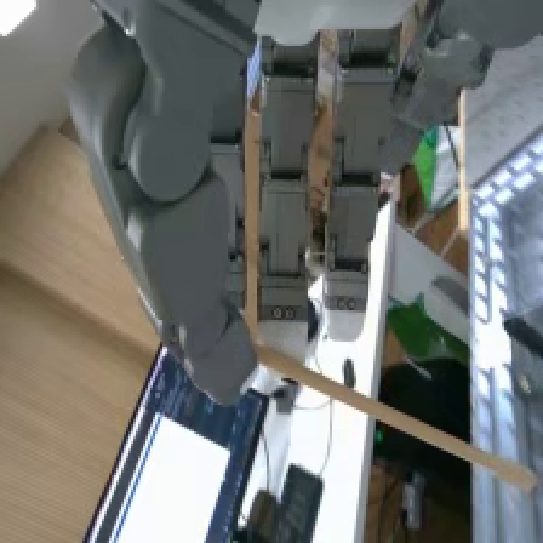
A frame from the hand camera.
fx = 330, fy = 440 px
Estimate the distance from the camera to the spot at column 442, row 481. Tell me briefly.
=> The depth is 0.87 metres.
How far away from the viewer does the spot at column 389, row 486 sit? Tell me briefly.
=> Depth: 1.50 metres.
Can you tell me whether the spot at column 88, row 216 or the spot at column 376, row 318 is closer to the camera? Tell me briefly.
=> The spot at column 376, row 318 is in front.
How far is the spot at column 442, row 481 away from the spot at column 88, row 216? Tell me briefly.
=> I get 2.60 metres.
